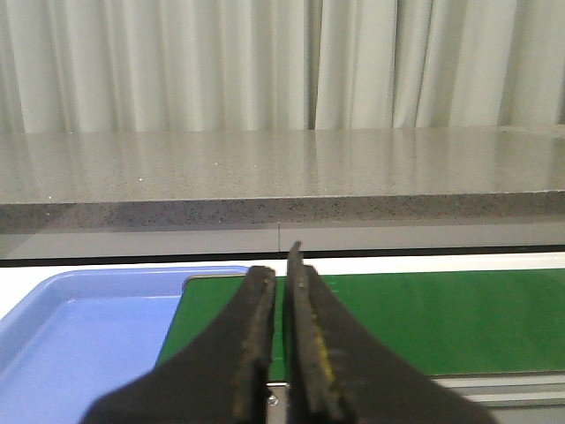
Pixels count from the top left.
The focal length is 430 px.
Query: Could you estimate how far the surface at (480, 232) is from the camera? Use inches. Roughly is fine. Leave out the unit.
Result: 25
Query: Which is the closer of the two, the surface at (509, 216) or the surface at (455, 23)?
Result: surface at (509, 216)
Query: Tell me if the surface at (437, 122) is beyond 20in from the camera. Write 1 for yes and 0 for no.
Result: 1
